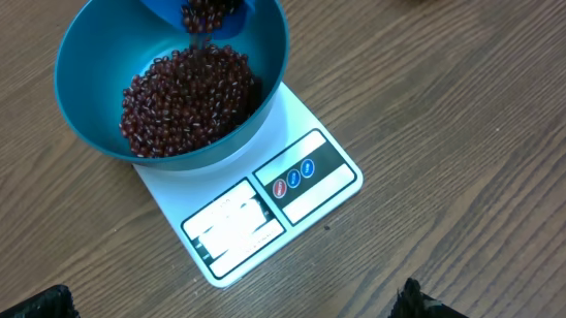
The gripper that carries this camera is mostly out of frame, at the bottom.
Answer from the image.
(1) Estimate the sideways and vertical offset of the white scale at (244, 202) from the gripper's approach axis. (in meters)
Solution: Right: 0.004 m, down: 0.060 m
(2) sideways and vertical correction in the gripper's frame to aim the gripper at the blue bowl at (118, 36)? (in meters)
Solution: Left: 0.101 m, up: 0.063 m
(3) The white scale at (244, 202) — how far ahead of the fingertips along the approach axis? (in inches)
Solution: About 6.7 in
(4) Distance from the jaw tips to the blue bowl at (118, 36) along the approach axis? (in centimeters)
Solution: About 23.4 cm
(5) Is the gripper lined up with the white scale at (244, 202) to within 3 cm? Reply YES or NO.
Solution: NO
